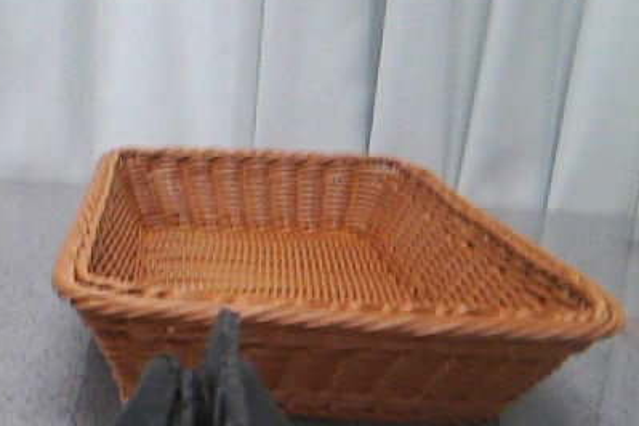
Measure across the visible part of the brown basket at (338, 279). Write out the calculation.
True span ≈ 23.7 cm
Opposite edges: (57, 267), (619, 305)
Span in pixels = √((619 − 57)² + (305 − 267)²) = 563 px
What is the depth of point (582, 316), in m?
0.32
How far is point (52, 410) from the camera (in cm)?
35.2
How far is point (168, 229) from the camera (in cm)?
60.4
